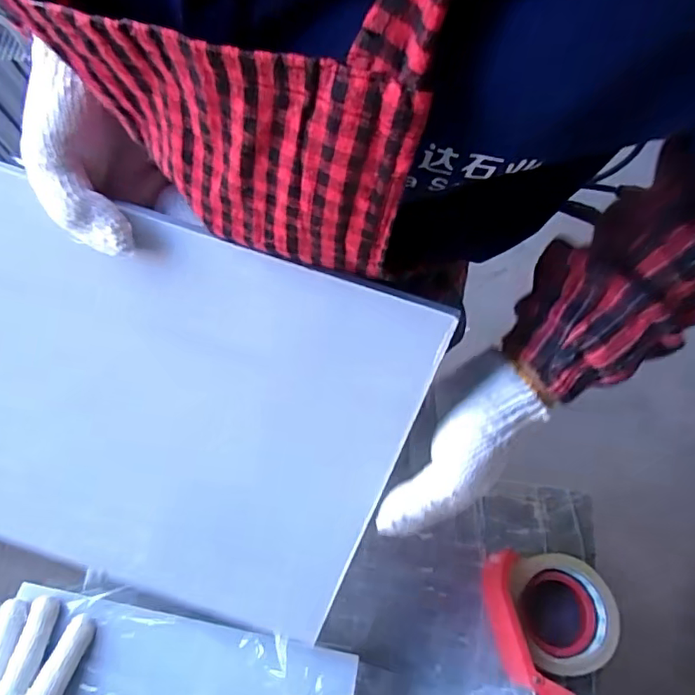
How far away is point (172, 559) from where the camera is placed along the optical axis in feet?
1.33

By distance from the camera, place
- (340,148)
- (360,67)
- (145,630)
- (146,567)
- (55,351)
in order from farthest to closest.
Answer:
(145,630), (146,567), (55,351), (340,148), (360,67)

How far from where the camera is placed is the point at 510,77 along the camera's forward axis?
0.18 metres

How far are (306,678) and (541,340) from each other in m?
0.34

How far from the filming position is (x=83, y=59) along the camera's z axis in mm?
209

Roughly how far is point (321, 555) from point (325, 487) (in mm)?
60

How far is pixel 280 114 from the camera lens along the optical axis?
19.7 cm

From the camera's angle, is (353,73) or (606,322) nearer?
(353,73)

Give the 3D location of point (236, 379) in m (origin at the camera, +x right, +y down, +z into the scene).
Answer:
(-0.070, 0.020, 0.340)

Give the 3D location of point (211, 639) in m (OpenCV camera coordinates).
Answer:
(-0.119, 0.253, 0.458)

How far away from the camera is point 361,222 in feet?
0.73

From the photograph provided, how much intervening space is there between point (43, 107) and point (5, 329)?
146 millimetres

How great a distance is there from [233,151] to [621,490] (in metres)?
1.48

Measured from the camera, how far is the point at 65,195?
0.865 feet

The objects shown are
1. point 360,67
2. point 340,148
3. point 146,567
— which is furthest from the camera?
point 146,567

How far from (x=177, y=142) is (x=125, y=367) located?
0.17 m

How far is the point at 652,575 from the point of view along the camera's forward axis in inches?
48.25

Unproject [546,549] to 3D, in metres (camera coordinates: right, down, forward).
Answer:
(0.200, 0.205, 0.558)

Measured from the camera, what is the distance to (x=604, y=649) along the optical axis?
1.602ft

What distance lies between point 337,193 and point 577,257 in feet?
0.56

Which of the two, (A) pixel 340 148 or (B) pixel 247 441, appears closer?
(A) pixel 340 148

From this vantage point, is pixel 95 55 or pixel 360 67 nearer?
pixel 360 67

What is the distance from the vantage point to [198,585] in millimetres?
420
